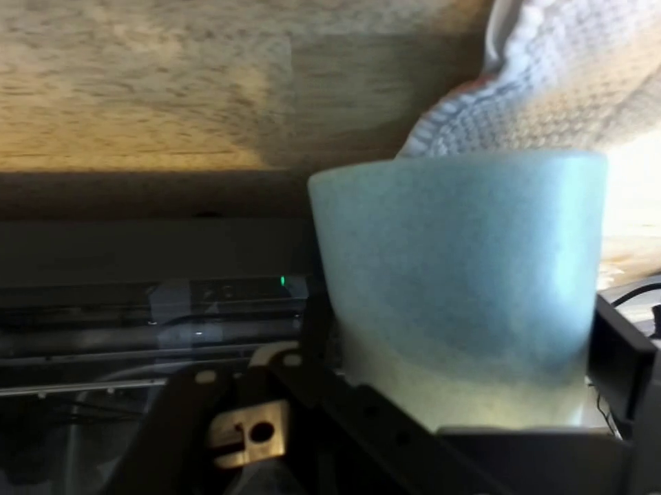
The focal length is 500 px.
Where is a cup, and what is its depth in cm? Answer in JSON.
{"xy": [461, 254], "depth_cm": 11.1}
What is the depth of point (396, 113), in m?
0.184
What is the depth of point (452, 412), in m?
0.123
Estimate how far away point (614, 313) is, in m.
0.143
